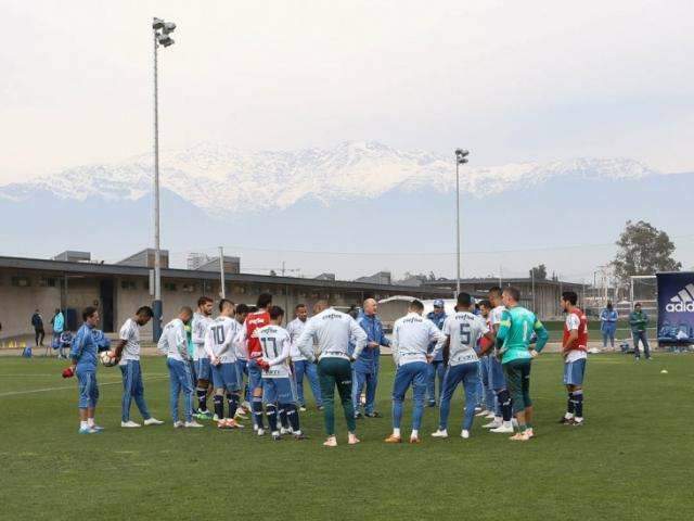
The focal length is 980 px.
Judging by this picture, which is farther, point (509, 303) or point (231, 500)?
point (509, 303)

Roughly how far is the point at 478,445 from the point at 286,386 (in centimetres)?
282

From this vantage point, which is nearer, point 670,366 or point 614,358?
point 670,366

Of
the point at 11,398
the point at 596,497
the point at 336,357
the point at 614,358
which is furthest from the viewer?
the point at 614,358

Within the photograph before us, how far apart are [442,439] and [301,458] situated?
101 inches

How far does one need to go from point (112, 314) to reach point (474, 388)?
47.7 metres

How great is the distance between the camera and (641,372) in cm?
2731

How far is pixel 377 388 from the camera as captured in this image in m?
23.6

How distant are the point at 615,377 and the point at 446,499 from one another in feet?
57.6

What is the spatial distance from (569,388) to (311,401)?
21.4 ft

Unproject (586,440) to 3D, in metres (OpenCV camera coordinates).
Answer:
(3.24, 2.43, 13.27)

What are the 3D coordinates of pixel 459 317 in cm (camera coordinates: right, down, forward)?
(162, 82, 1410)

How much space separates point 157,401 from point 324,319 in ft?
27.4

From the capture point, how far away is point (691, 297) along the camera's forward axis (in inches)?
1558

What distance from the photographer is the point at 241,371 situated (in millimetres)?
17938

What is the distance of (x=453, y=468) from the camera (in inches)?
436

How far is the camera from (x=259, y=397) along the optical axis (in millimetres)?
14719

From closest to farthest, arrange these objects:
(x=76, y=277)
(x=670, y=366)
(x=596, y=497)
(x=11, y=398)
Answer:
(x=596, y=497), (x=11, y=398), (x=670, y=366), (x=76, y=277)

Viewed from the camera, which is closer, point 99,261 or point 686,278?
point 686,278

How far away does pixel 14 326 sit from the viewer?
5291 centimetres

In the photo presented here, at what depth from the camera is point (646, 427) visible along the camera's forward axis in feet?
47.5

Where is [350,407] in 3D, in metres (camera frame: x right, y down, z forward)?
(0.05, 2.02, 13.45)

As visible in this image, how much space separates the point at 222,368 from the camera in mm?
15969
